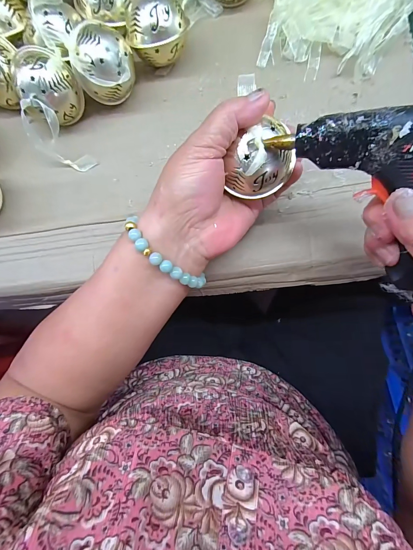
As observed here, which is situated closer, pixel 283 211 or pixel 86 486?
pixel 86 486

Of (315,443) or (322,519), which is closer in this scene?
(322,519)

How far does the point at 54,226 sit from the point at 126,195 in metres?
0.077

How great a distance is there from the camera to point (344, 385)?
1.246 feet

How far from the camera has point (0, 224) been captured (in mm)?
268

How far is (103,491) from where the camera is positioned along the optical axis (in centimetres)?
15.7

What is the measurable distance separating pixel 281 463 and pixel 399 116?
225 mm

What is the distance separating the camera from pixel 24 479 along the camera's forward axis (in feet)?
0.564

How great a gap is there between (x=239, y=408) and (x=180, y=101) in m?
0.313

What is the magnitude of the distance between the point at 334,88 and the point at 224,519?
0.370m

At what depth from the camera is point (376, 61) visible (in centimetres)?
26.6

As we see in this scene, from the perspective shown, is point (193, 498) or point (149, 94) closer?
point (193, 498)

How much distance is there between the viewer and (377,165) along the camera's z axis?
15.4 cm

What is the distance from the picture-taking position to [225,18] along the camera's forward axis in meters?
0.288

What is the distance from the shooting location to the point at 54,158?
0.265 metres

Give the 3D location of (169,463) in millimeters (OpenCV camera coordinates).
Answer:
(-24, 123, 178)

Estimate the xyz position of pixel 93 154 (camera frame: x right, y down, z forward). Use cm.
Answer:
(-11.3, -12.0, 27.1)

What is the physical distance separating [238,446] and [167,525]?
0.066m

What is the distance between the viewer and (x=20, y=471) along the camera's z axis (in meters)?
0.174

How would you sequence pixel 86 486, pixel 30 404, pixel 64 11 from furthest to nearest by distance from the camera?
1. pixel 64 11
2. pixel 30 404
3. pixel 86 486

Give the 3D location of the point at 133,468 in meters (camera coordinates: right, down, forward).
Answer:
(-0.045, 0.120, 0.168)

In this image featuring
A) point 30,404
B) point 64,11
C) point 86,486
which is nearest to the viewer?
point 86,486

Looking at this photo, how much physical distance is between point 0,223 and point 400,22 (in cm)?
42.2
